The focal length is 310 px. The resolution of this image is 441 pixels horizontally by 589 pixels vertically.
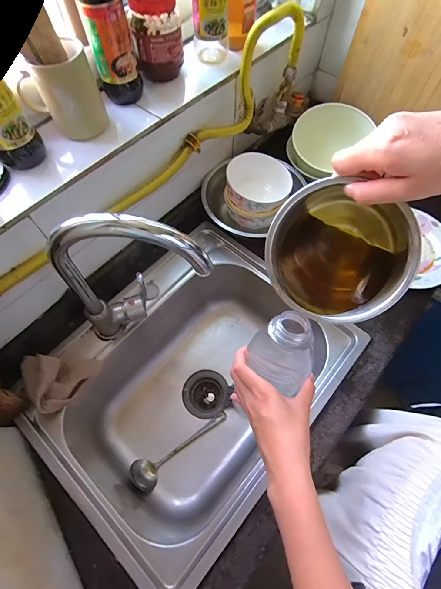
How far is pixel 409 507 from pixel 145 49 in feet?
2.370

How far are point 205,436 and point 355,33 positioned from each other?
953mm

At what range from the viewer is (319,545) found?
0.273 m

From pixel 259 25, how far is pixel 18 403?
73.3 cm

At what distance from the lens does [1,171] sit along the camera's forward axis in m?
0.431

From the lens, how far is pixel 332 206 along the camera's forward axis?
34.1 centimetres

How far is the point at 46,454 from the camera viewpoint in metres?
0.505

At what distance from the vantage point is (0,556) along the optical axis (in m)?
0.369

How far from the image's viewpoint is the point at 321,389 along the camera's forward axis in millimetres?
555

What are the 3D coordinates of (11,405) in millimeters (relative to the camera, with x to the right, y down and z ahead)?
(-341, 181, 501)

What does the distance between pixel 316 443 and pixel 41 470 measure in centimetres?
44.9

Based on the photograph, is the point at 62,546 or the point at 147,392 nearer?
the point at 62,546

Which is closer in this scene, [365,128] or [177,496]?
[177,496]

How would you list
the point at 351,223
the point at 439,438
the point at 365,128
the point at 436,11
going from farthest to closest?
1. the point at 365,128
2. the point at 436,11
3. the point at 439,438
4. the point at 351,223

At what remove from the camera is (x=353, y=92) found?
29.46 inches

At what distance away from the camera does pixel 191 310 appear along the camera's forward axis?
809 mm

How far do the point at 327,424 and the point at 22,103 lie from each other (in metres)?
0.689

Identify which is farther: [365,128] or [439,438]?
[365,128]

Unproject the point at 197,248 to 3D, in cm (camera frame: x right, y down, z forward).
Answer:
(-2.5, -5.0, 33.8)

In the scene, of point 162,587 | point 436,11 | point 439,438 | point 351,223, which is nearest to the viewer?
point 351,223

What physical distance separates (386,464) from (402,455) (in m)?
0.023

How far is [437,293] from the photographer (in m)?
0.724

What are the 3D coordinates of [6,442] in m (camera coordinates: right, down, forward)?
(-0.330, 0.228, 0.473)
